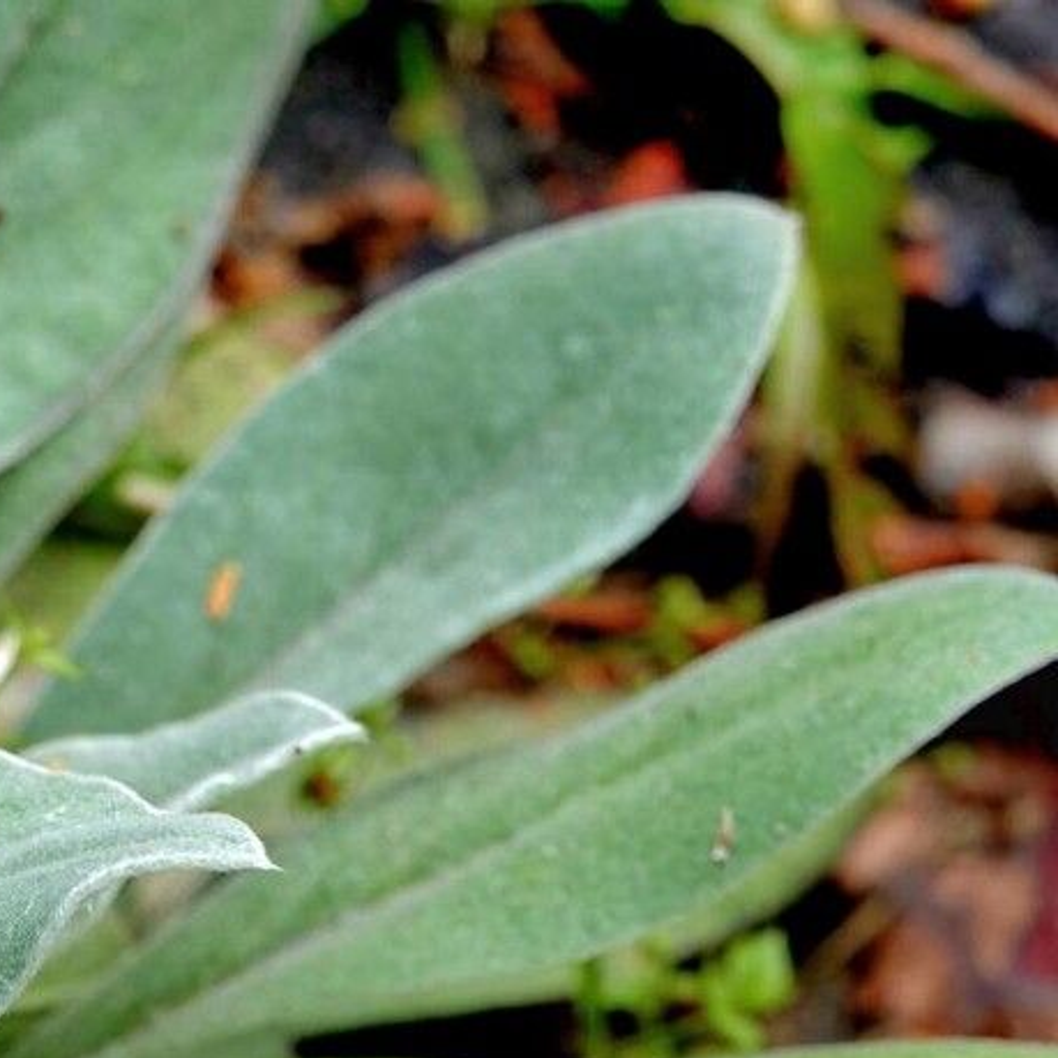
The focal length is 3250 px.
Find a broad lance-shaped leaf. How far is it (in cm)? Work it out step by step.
Location: (446, 466)
Endpoints: (38, 736), (791, 231)
Span in pixels = sqrt((791 - 38)^2 + (736 - 231)^2) = 907 px
True span ≈ 8.0 cm
Depth = focal length * true span / span in pixels = 3250 * 8.0 / 907 = 28.7 cm
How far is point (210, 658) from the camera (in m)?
0.29
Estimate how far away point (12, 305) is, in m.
0.29
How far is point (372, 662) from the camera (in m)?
0.28
